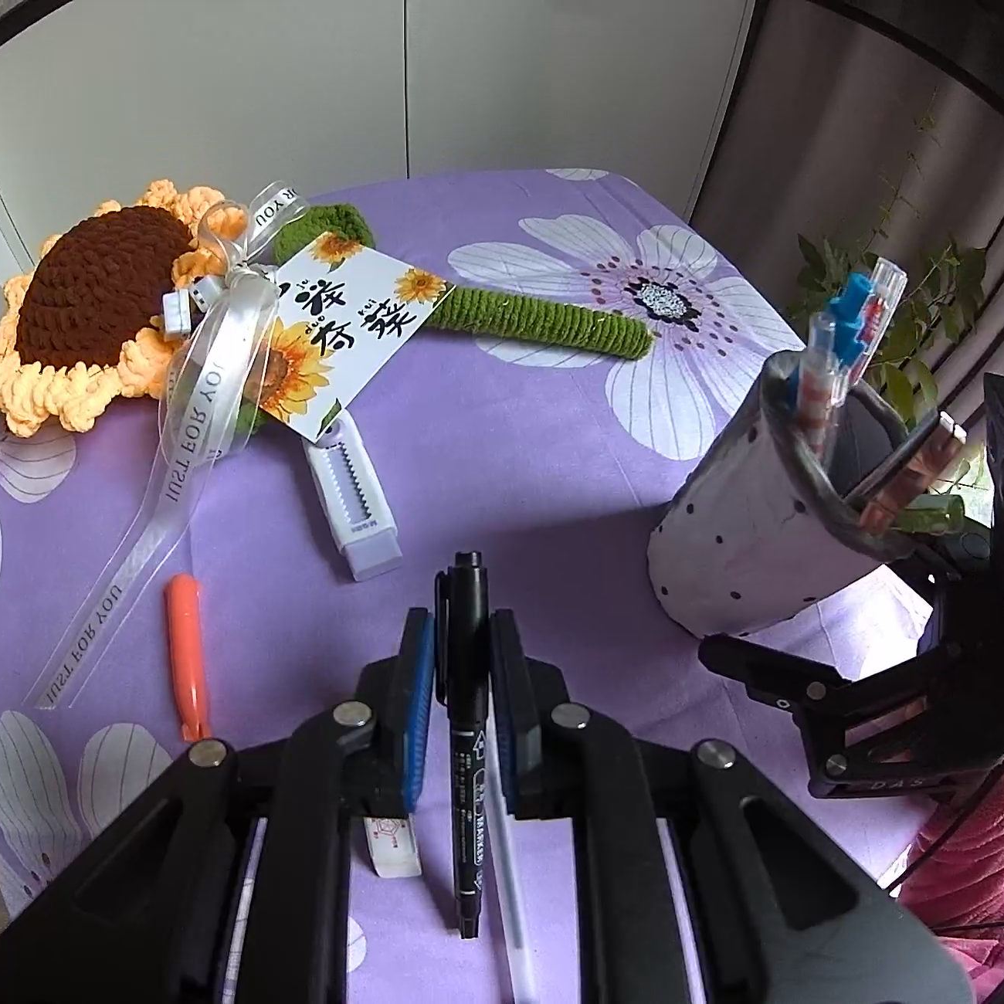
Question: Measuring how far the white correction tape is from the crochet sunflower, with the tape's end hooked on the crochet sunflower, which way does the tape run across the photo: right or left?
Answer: right

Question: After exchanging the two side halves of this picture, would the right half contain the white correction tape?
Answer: yes

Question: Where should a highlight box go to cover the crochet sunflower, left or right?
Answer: left

